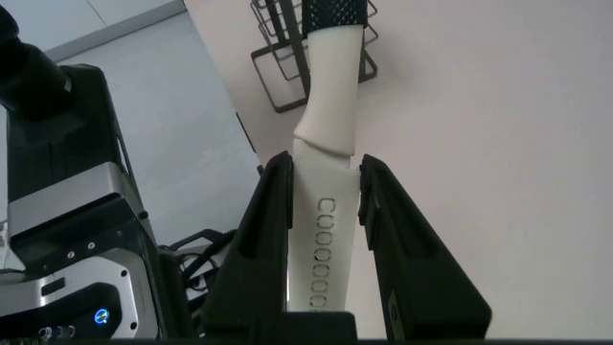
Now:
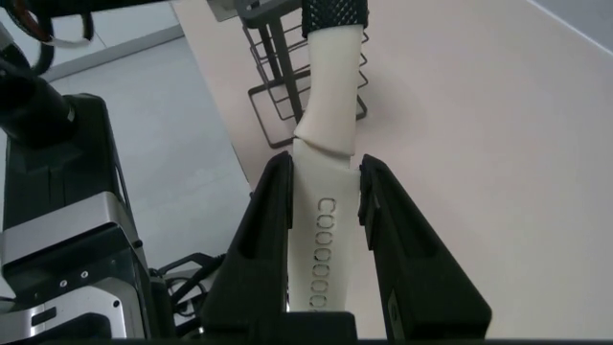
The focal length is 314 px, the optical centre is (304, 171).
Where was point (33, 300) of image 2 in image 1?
[42, 271]
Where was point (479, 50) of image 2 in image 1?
out of view
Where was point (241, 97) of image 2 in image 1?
[244, 60]
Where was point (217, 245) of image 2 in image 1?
[227, 222]
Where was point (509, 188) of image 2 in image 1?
[532, 145]
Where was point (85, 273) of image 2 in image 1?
[92, 244]
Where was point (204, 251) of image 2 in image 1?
[214, 227]
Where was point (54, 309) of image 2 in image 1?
[62, 279]
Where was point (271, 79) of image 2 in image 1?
[275, 42]
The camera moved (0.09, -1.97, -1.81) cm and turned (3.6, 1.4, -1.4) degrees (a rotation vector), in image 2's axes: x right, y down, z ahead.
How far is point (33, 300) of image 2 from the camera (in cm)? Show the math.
Match in image 1: (42, 271)
Lens distortion: small
Without the rotation = (42, 271) rotated by (-3.6, -1.4, 1.4) degrees = (20, 289)
Disparity in x = 20 − 33 = -13 px
Pixels from centre = 20 − 304 = -284 px
Depth = (focal length × move right − pixels from centre × move ahead) / disparity = (314 × 0.09 − (-284) × (-1.81)) / (-13) = (28.26 − 514.04) / (-13) = -485.78 / (-13) = 37.4 cm
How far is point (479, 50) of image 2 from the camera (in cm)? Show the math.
Match in image 1: out of view, so can't triangulate
Depth by eye ≈ 45.2 cm
